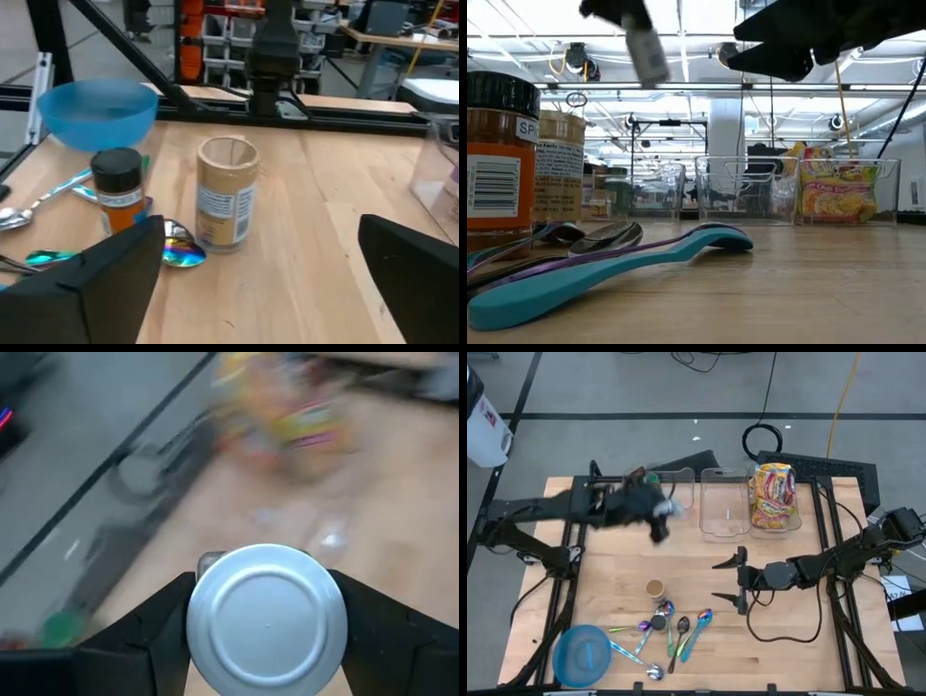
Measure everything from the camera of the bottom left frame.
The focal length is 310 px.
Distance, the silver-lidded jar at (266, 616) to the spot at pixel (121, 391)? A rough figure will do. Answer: 8 feet
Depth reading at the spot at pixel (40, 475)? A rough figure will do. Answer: 6 feet
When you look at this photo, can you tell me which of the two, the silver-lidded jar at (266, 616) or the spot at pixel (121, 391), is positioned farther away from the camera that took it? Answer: The spot at pixel (121, 391)
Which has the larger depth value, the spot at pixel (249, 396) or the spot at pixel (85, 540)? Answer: The spot at pixel (85, 540)
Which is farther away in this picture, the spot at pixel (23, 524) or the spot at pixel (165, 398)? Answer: The spot at pixel (165, 398)
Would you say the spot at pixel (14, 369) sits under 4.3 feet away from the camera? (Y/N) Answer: N
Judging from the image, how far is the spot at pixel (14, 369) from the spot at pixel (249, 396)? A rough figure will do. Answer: 9 feet
